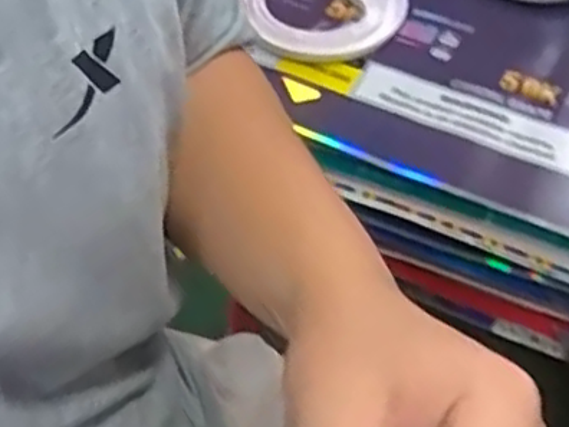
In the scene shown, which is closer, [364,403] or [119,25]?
[364,403]

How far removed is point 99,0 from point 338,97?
1.163 feet

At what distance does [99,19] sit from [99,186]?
0.194 feet

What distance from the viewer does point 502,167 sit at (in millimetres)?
574

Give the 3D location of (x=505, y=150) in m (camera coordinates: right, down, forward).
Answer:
(0.158, -0.045, 0.588)

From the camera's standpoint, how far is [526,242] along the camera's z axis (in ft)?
1.865

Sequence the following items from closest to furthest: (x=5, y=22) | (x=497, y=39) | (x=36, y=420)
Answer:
(x=5, y=22), (x=36, y=420), (x=497, y=39)

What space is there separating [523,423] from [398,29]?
18.19 inches

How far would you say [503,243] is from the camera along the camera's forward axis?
1.897 feet

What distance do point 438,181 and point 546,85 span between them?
0.126 m

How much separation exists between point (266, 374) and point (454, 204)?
17.8 cm

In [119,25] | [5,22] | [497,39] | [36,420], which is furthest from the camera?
[497,39]

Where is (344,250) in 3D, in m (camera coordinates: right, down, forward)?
(0.023, 0.015, 0.321)

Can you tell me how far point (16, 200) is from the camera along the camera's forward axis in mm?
266

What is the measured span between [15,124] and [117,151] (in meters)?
0.046

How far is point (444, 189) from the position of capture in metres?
0.572

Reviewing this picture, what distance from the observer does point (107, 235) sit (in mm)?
307

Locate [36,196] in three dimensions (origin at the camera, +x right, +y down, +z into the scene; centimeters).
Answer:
(-8.1, -0.6, 27.2)

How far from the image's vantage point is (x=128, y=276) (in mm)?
323

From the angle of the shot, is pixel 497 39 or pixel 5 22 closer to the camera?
pixel 5 22

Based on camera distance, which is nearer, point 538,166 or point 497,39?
point 538,166

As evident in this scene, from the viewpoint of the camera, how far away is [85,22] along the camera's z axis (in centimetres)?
26.7

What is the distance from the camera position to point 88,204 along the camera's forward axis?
0.959ft
